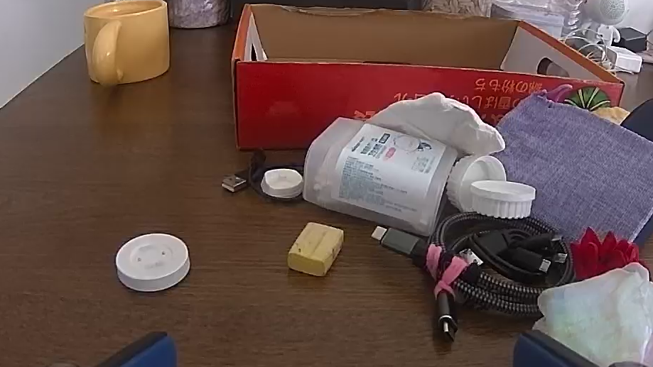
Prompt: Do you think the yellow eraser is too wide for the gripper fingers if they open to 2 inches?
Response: no

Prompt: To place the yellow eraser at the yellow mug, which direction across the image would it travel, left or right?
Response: left

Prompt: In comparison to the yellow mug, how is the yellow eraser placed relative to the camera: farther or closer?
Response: closer

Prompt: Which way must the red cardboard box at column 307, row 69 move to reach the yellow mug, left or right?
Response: left

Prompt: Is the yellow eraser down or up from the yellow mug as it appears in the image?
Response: down

